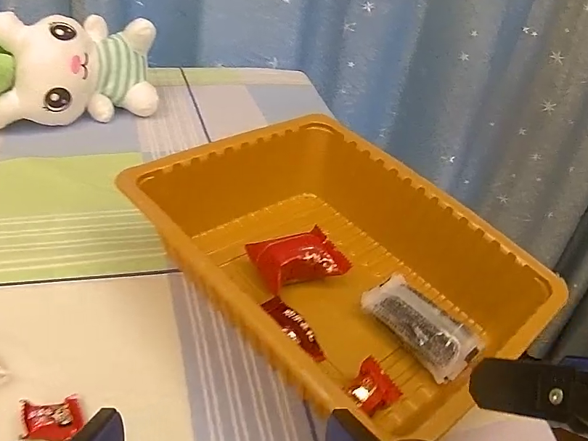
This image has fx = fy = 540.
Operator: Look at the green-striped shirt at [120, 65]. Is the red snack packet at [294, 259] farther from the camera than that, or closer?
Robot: closer
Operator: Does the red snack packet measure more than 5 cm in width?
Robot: nope
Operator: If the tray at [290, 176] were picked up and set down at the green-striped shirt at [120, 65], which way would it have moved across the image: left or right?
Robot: left
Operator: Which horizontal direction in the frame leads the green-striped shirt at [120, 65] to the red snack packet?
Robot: right
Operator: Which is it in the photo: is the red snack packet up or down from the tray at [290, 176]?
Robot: down
